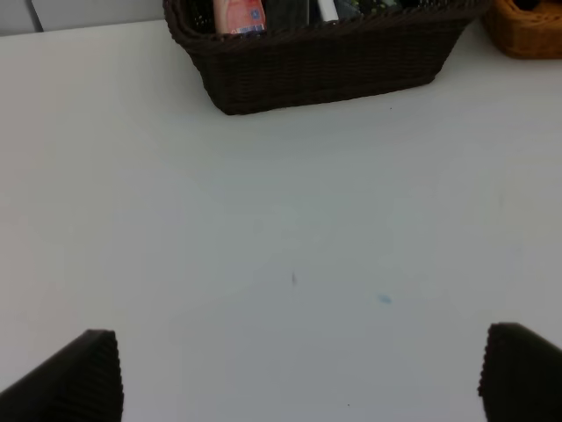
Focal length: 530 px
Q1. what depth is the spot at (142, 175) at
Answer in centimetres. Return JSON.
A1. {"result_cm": 45.7}

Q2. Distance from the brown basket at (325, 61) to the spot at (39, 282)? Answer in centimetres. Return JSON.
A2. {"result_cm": 28.9}

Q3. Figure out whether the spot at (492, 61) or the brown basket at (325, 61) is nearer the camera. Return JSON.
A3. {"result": "brown basket at (325, 61)"}

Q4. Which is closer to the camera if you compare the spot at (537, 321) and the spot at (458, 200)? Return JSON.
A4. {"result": "spot at (537, 321)"}

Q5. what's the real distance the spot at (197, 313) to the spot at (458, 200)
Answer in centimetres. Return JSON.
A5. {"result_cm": 22.8}

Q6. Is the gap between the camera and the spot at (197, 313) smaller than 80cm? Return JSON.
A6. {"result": true}

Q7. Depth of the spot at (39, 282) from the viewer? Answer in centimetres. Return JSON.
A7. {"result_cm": 39.6}

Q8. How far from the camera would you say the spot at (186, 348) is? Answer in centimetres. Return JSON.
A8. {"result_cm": 36.4}

